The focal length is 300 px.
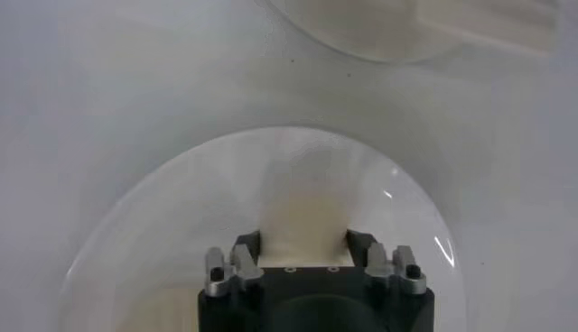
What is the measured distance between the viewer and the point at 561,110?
326mm

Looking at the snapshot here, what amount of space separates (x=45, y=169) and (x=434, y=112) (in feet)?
1.06

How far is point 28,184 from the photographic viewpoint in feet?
0.67

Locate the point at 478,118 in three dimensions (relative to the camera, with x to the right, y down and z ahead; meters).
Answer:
(0.187, -0.051, 0.300)

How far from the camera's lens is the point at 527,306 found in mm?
320

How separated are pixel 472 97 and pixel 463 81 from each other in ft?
0.06

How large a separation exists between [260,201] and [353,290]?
108mm

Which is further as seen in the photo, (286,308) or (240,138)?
(240,138)

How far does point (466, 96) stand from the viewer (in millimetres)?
296

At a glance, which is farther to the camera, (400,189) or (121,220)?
(400,189)

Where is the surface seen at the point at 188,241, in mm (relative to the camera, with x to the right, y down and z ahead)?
(-77, 53, 220)

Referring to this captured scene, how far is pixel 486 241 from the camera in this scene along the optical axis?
30.3 cm

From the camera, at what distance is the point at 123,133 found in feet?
0.72

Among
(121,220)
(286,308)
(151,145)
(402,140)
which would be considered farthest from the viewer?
(402,140)

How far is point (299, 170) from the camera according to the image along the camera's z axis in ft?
0.77

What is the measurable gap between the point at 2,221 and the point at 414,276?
0.860 feet

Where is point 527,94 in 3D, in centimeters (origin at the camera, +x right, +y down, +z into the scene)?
(25.0, -8.0, 31.5)

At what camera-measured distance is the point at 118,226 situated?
7.76 inches

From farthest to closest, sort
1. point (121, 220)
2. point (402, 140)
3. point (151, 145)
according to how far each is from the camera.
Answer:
1. point (402, 140)
2. point (151, 145)
3. point (121, 220)

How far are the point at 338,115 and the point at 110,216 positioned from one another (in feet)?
0.62

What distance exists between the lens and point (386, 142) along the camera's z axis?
274mm

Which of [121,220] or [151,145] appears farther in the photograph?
[151,145]

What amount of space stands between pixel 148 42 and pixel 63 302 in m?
0.19
